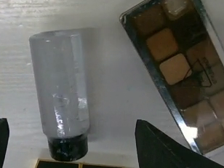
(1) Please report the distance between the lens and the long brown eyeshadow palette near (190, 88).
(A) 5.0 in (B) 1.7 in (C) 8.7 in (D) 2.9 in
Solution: C
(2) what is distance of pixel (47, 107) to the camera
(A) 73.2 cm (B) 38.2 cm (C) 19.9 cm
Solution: C
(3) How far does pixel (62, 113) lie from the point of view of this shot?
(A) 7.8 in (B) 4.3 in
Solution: A
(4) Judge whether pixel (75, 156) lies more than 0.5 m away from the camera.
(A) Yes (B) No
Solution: B
